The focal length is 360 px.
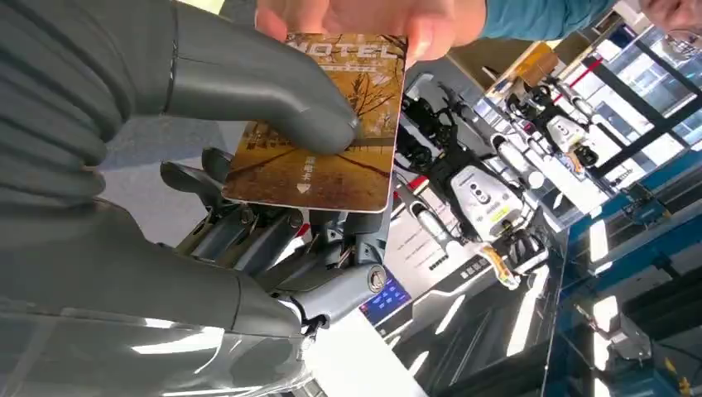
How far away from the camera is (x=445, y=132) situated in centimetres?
204.0

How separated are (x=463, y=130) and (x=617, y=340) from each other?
130.2 centimetres

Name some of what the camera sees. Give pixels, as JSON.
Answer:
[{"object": "card", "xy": [343, 175]}]

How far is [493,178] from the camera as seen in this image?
1.914 metres

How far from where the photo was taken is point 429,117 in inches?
83.43

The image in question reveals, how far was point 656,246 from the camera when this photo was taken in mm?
3250

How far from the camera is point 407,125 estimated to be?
86.29 inches

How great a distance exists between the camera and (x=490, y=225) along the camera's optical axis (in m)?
1.916

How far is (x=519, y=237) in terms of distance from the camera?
6.421 ft

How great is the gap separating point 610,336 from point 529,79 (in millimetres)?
1547

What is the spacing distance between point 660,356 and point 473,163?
124.3 centimetres

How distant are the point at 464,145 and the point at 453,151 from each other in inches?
4.64

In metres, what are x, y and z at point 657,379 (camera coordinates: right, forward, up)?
(1.350, 1.569, -0.787)

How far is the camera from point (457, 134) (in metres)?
2.094

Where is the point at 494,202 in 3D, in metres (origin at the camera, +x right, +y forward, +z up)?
(0.747, 1.872, -0.005)
